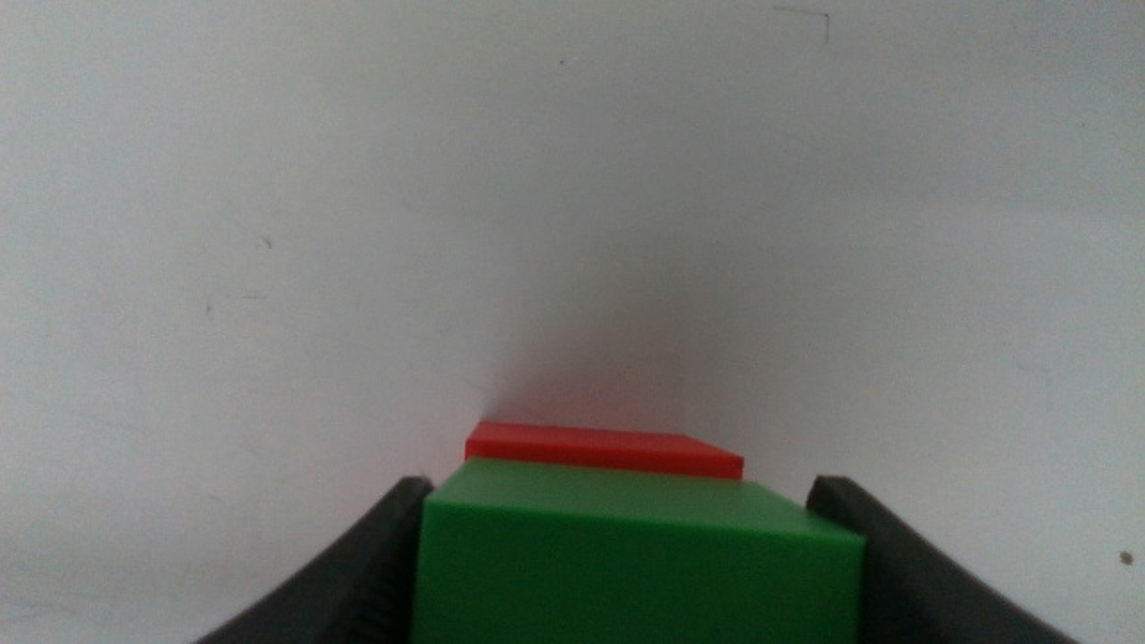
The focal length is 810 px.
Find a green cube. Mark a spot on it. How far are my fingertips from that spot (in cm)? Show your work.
Where the fingertips would meet: pixel (617, 535), depth ≈ 11.9 cm
Green cube: pixel (578, 555), depth ≈ 10.6 cm
Forward = object depth − fingertip depth = 10.6 − 11.9 = -1.3 cm
Right of the fingertips ≈ -0.6 cm
Down from the fingertips ≈ -0.1 cm
Distance = √(forward² + right² + down²) = √((-1.3)² + (-0.6)² + (-0.1)²) = 1.4 cm
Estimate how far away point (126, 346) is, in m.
0.187
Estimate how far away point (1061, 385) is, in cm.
20.2
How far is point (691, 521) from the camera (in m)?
0.109
